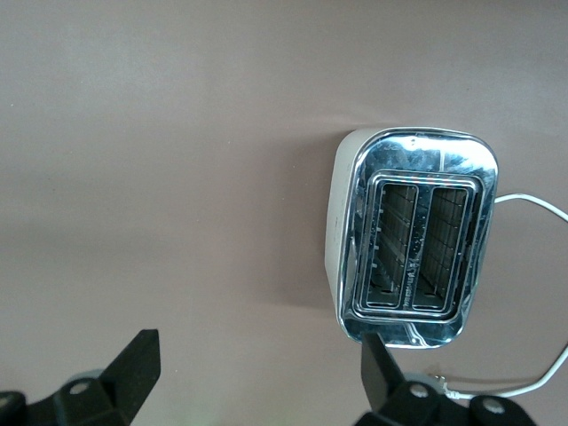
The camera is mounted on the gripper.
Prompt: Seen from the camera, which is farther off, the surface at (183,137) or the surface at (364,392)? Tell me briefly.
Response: The surface at (364,392), by depth.

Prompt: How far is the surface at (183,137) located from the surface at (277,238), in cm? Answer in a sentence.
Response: I get 21.3 cm.

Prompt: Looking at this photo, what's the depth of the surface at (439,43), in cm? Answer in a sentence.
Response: That's 48.2 cm.

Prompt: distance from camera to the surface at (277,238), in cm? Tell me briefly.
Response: Estimated at 55.5 cm.

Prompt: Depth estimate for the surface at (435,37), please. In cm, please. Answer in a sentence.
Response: It's roughly 48.0 cm from the lens.

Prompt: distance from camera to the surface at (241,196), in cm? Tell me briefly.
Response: Looks like 53.9 cm.

